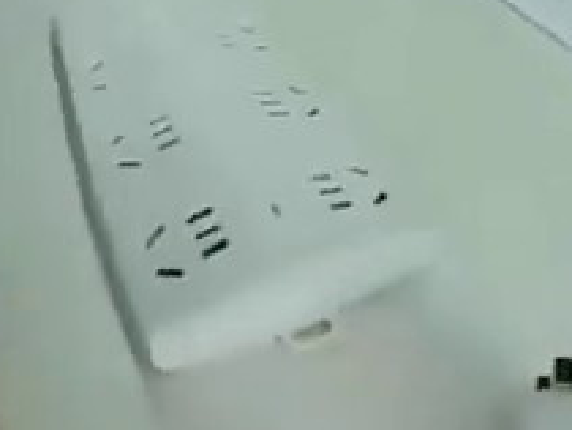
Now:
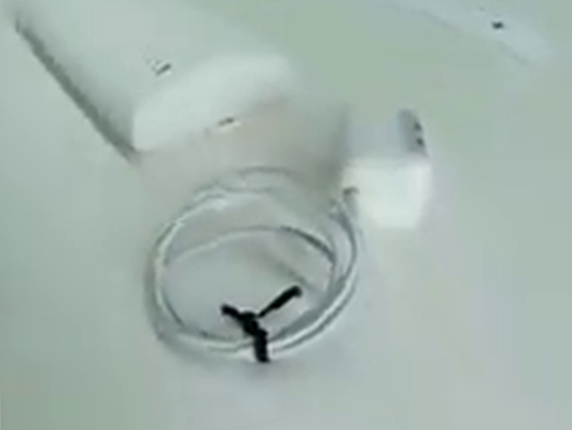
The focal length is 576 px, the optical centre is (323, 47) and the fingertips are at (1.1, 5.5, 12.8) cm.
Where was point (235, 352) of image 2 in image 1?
out of view
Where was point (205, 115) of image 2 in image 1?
[279, 321]
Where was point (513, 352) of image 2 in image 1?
out of view
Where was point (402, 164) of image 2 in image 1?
out of view
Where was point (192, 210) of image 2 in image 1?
out of view
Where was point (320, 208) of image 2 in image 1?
out of view
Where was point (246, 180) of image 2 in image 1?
out of view
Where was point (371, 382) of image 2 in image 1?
out of view
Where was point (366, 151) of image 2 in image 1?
out of view
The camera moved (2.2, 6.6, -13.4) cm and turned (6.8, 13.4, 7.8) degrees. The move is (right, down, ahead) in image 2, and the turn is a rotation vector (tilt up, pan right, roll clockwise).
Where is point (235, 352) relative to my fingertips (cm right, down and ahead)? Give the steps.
Same point in image 1: out of view, so can't triangulate
Estimated depth ≈ 15.9 cm
Right of the camera ≈ -2.7 cm
Down from the camera ≈ 9.5 cm
Offset = (right, down, depth) - fingertips = (-2.7, 9.5, 15.9) - (1.1, 5.5, 12.8) = (-3.8, 4.0, 3.1) cm
Between the fingers? no
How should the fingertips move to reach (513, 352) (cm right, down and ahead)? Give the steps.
Same point in image 1: out of view, so can't triangulate
Estimated depth ≈ 16.8 cm
Right of the camera ≈ 6.4 cm
Down from the camera ≈ 10.4 cm
Offset = (right, down, depth) - fingertips = (6.4, 10.4, 16.8) - (1.1, 5.5, 12.8) = (5.3, 4.9, 4.0) cm
Between the fingers? no
